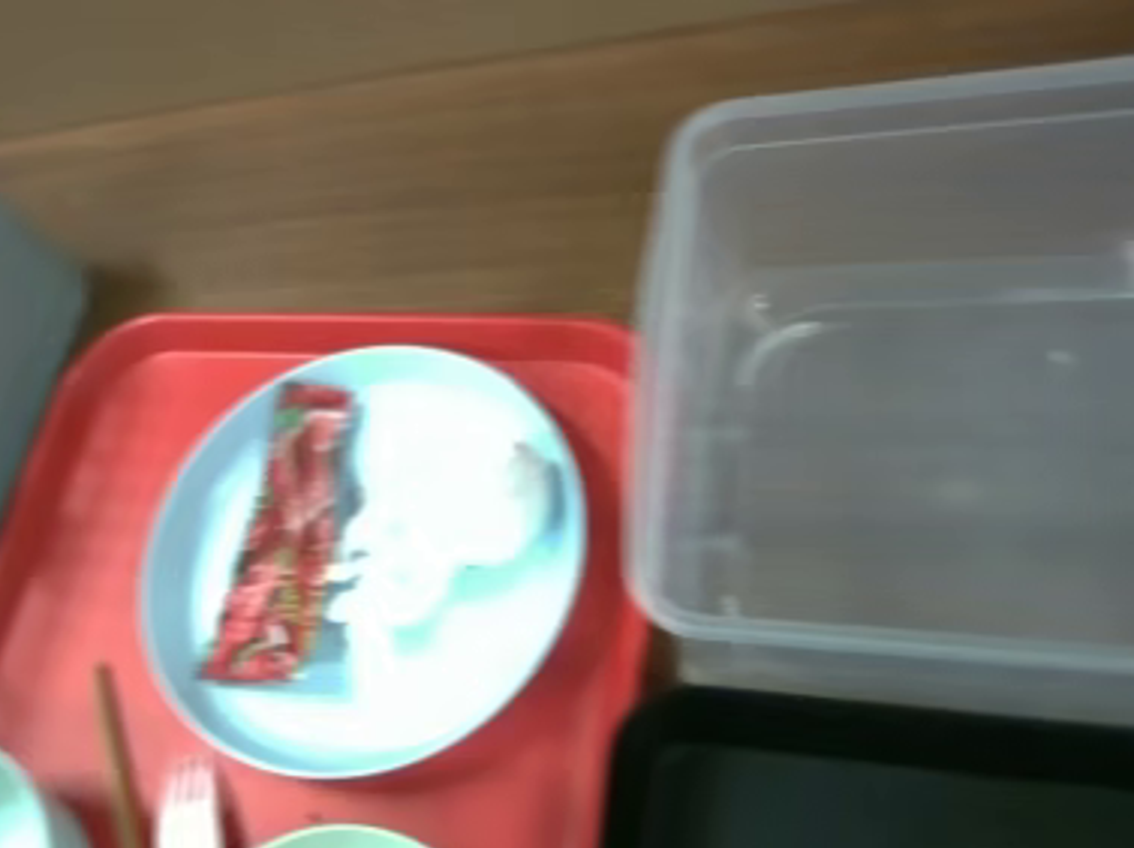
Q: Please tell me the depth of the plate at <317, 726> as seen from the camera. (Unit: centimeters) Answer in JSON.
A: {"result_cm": 37.7}
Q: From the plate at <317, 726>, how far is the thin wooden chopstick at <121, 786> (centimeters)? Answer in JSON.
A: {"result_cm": 8.4}
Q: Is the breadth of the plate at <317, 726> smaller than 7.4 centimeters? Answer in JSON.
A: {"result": false}
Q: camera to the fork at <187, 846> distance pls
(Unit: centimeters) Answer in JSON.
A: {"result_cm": 36.6}
